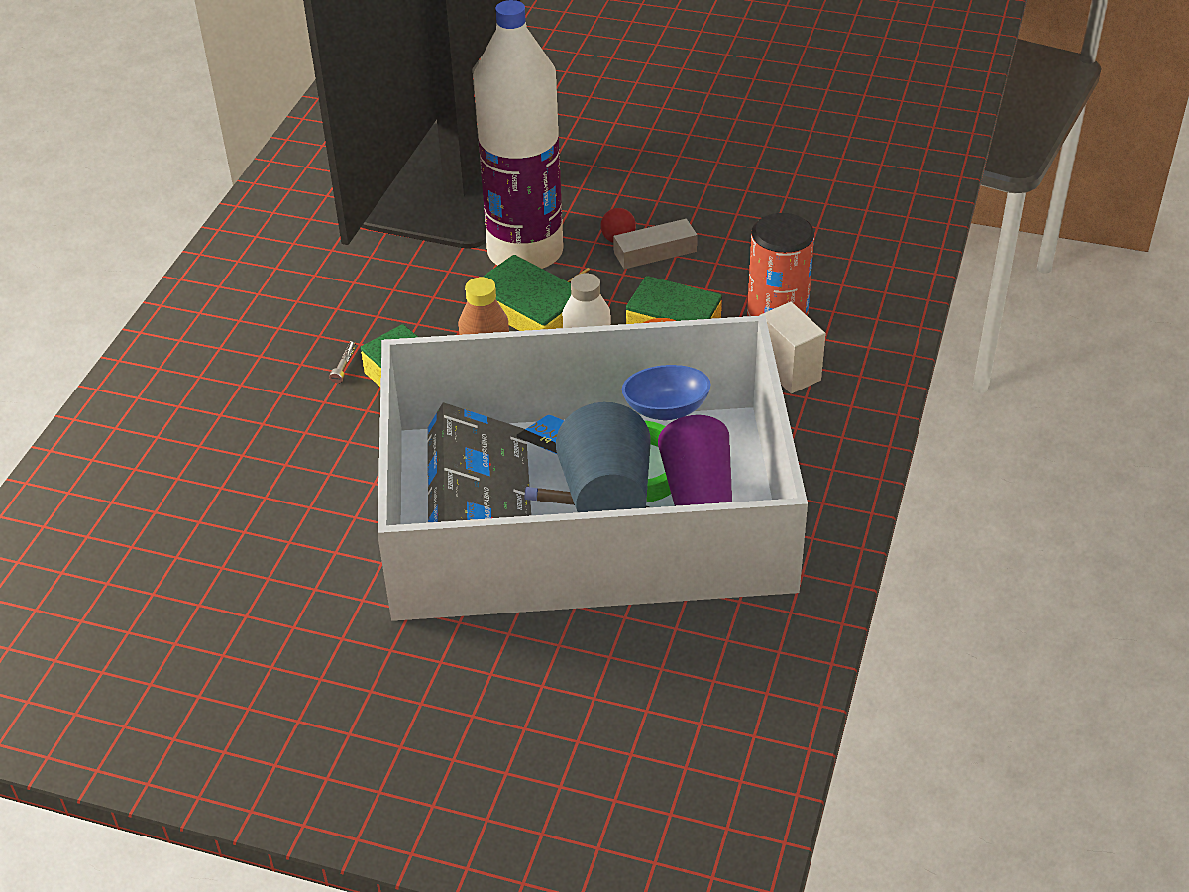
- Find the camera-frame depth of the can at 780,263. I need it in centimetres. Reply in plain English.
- From the lens, the can at 780,263 is about 178 cm away.
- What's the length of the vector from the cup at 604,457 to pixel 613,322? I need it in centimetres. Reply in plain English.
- Straight-line distance, the cup at 604,457 to pixel 613,322: 35 cm.
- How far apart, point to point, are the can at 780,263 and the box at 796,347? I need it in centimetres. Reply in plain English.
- A straight line from the can at 780,263 to the box at 796,347 would be 10 cm long.
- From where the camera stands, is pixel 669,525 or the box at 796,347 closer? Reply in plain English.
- In this photo, of pixel 669,525 and the box at 796,347, the one closer to the camera is pixel 669,525.
